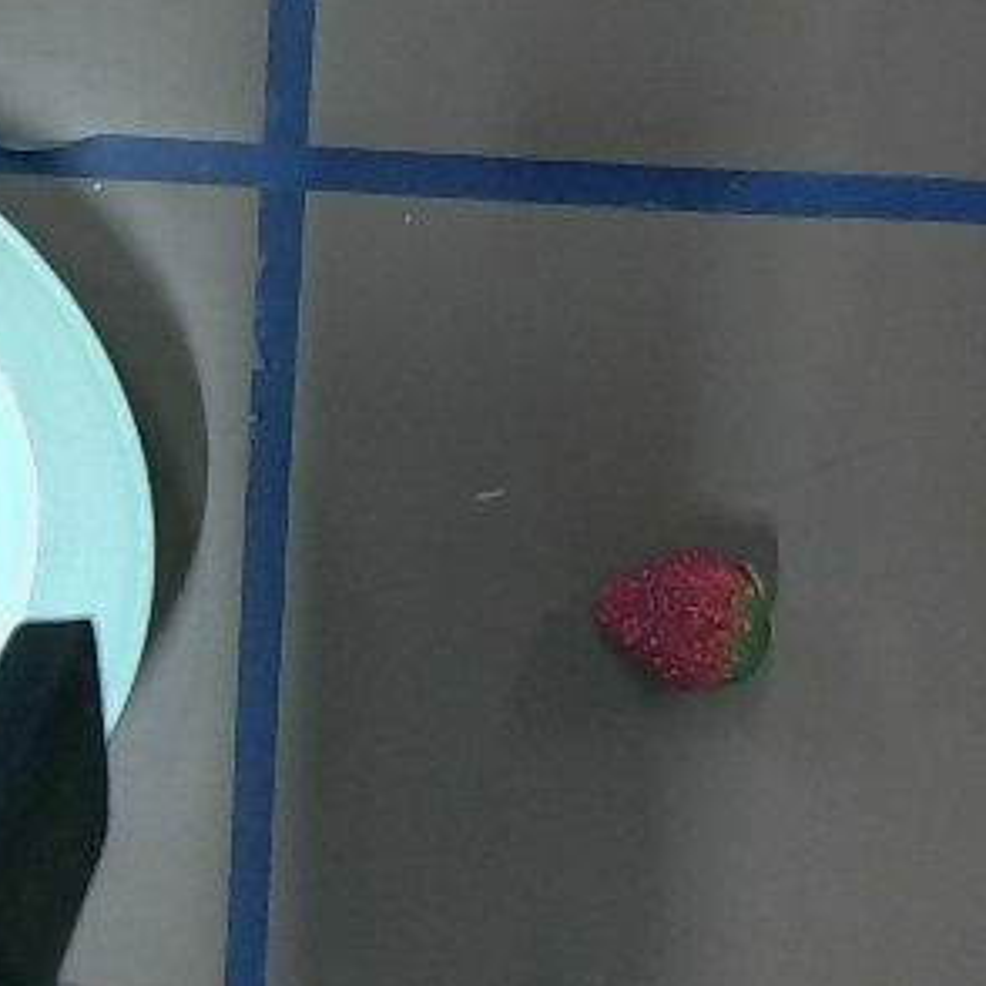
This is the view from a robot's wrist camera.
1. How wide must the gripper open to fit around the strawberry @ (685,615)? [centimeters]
About 3.3 centimeters
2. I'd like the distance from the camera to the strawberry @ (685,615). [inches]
About 14.0 inches
